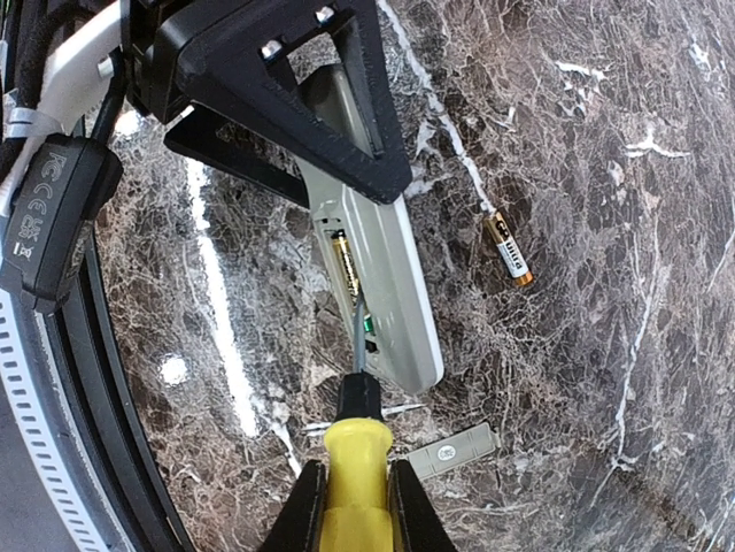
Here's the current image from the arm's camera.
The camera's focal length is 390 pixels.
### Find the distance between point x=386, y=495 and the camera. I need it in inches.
about 3.1 inches

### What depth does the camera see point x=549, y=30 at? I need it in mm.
about 197 millimetres

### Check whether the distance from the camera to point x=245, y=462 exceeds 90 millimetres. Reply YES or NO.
YES

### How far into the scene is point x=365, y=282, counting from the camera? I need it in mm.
about 144 millimetres

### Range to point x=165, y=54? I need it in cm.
about 8.0 centimetres

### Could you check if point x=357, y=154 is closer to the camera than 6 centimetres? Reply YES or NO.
NO

